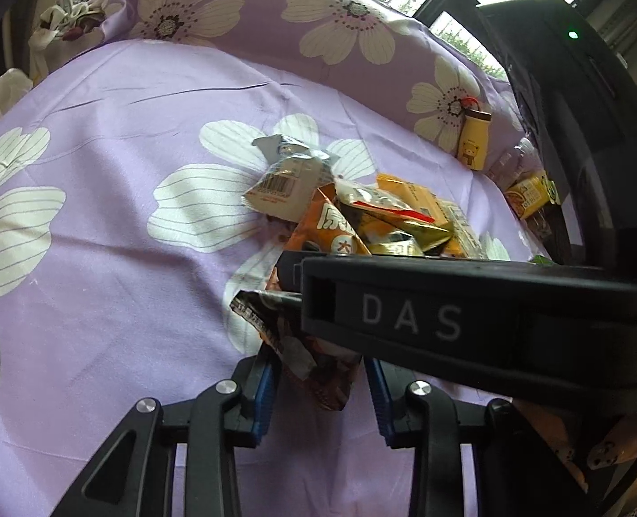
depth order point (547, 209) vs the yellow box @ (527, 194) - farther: Point (547, 209).
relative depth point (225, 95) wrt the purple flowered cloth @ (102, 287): 13.7 cm.
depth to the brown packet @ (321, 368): 11.0 cm.
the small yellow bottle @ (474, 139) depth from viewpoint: 50.0 cm.
